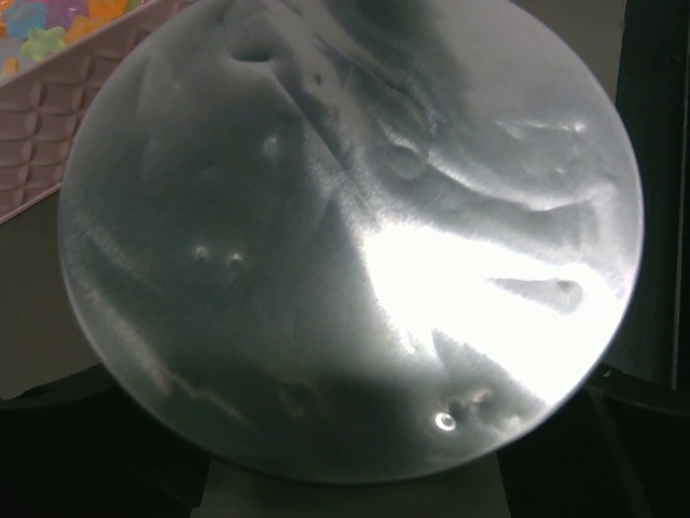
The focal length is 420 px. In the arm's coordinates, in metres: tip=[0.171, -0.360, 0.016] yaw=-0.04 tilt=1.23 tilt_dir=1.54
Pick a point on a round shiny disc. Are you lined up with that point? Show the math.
Round shiny disc: pixel (350, 218)
Where the gripper would land if it went straight down: (353, 313)
Offset right in the image ≈ 0.005 m
Offset up in the image ≈ -0.010 m (measured parallel to the ground, though from here the point appears above the landing spot)
Image right, in the arm's axes = (cos(yaw), sin(yaw)) = (cos(-0.04), sin(-0.04)) = (0.999, -0.040)
Image up, in the arm's axes = (-sin(yaw), cos(yaw)) = (0.040, 0.999)
Move = offset right × image right + offset up × image up = 0.005 × (0.999, -0.040) + (-0.010) × (0.040, 0.999) = (0.005, -0.010) m
Target = tip + move = (0.171, -0.360) + (0.005, -0.010) = (0.176, -0.370) m
Length of the move = √(0.005² + (-0.010)²) = 0.011 m
Lined up (within 0.02 m)? 0.011 < 0.02, so yes
